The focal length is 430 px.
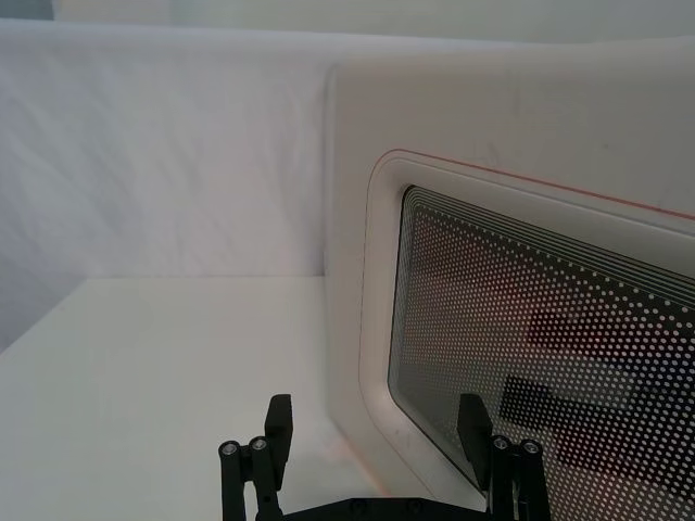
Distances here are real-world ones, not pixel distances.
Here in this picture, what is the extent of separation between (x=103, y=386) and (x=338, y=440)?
8.01 inches

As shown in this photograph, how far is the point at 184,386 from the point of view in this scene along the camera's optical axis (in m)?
0.365

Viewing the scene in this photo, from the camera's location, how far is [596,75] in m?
0.122

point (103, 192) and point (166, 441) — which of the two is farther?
point (103, 192)

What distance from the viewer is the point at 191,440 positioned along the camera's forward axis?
12.34 inches

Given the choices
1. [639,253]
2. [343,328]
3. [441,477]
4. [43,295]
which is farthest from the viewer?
[43,295]

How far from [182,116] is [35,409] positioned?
318mm

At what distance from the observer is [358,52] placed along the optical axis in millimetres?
473

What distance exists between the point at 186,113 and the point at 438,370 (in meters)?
0.409

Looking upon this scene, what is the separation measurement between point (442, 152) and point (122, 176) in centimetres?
44.1

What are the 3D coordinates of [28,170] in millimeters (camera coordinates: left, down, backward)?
(363, -101, -479)

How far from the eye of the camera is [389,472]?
26.8 centimetres

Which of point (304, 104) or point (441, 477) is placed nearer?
point (441, 477)

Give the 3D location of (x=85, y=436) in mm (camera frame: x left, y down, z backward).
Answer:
(194, 128, -310)

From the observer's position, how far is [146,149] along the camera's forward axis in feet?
1.594

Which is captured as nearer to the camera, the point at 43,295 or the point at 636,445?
the point at 636,445

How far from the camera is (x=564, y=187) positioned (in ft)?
0.443

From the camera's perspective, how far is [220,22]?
1.830 feet

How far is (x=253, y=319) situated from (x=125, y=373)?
5.33 inches

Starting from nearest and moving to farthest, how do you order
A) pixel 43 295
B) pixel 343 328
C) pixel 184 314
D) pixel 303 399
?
pixel 343 328 < pixel 303 399 < pixel 184 314 < pixel 43 295

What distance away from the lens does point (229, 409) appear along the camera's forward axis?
0.344 metres

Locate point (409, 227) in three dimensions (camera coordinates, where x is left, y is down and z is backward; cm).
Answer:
(-2.9, -1.7, -21.6)

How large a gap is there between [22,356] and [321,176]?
0.353 meters
